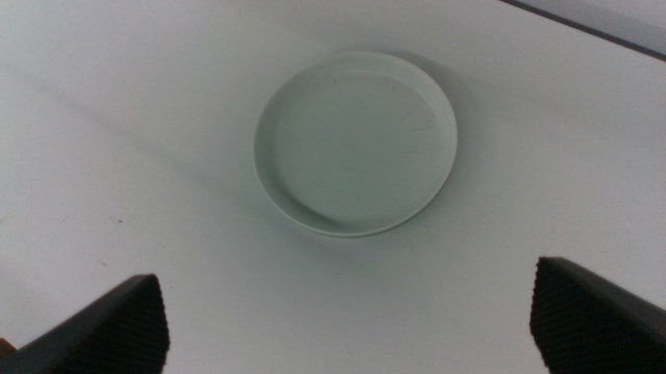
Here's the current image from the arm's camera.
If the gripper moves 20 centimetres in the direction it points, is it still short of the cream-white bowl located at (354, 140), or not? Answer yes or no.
yes
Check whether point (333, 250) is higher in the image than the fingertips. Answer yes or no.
yes
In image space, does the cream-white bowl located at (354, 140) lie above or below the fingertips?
above
